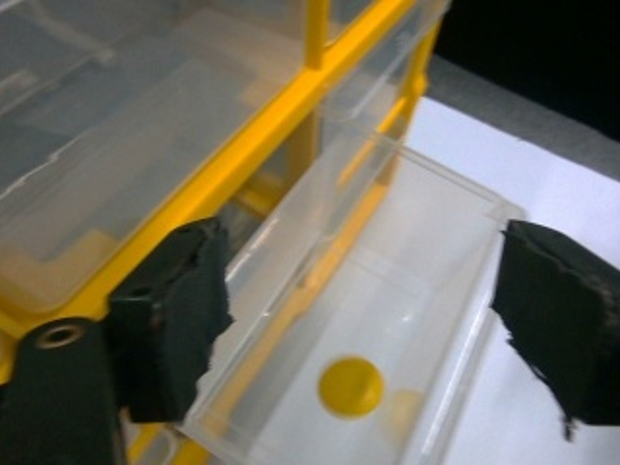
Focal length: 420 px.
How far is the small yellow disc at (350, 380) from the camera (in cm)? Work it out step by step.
Actual size ~ 2.4 cm
Edge pixels: (350, 357), (350, 417)
Apparent size = 417 - 357 = 60 px
Depth = focal length * actual size / apparent size = 420 * 2.4 / 60 = 16.8 cm
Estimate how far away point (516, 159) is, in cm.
43.3
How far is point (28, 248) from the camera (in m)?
0.084
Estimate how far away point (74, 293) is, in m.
0.102
